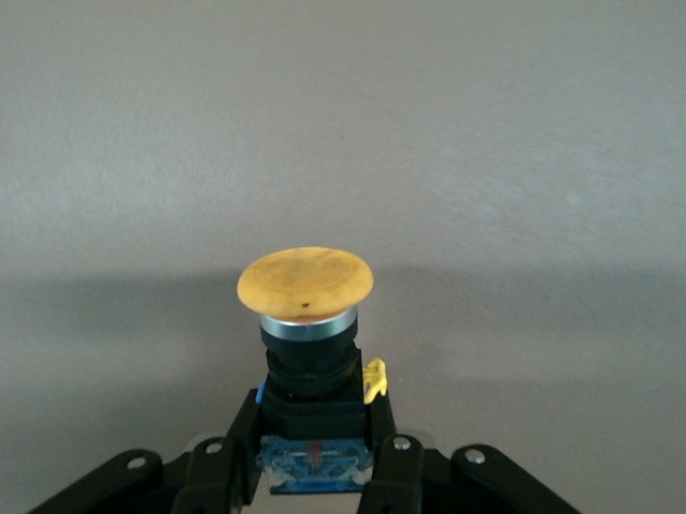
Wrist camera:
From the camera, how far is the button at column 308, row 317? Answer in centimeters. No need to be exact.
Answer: The depth is 11 cm.
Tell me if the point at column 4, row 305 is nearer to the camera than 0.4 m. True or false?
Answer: true
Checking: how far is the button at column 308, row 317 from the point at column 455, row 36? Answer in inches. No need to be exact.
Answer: 6 in or so.
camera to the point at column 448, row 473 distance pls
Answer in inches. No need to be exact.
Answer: The point at column 448, row 473 sits about 4 in away.
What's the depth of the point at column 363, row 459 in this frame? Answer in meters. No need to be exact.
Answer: 0.13 m, roughly.
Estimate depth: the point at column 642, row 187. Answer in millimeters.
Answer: Around 194 mm.
